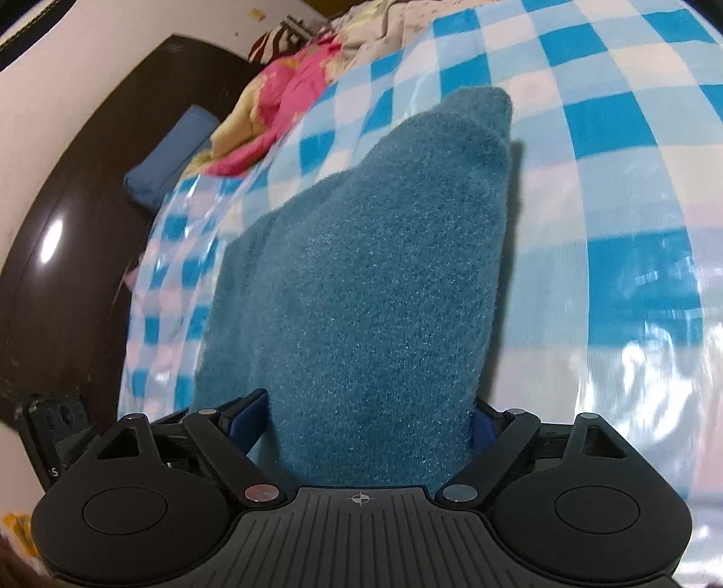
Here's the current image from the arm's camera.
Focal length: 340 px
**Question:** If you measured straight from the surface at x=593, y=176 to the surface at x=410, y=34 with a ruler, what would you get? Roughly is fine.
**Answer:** about 16 in

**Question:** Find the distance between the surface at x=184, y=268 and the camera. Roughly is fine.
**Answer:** about 22 in

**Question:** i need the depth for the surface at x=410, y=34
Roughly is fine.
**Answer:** about 14 in

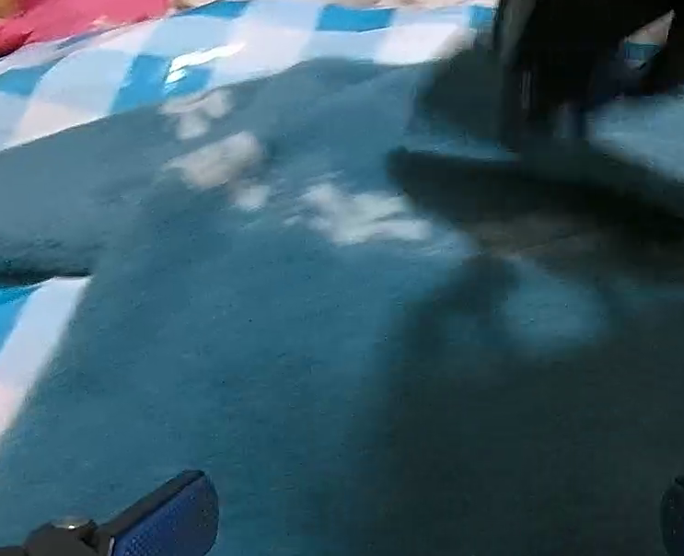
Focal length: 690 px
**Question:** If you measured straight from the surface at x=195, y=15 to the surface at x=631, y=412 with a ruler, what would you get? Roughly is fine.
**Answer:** about 16 in

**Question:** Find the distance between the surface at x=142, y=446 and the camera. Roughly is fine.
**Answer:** about 8 in

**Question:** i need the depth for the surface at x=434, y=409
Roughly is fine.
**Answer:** about 8 in

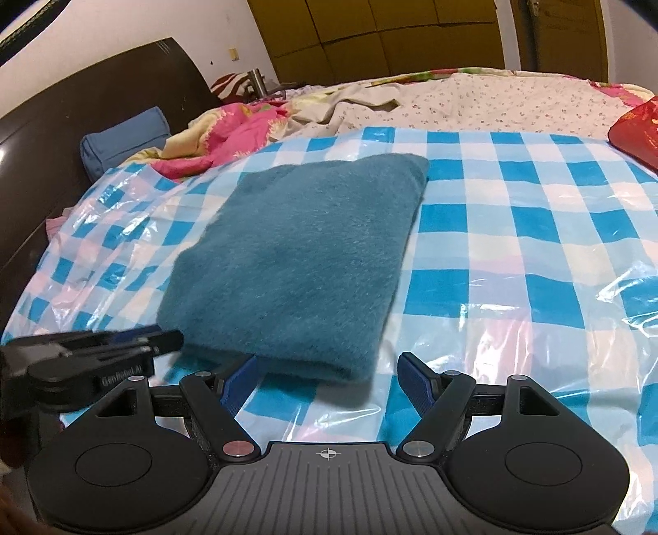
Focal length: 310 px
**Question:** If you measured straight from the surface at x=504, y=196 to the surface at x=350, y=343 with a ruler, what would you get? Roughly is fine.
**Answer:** about 11 in

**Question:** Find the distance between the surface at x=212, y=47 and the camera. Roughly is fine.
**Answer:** about 51 in

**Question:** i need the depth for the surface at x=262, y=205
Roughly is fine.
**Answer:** about 12 in

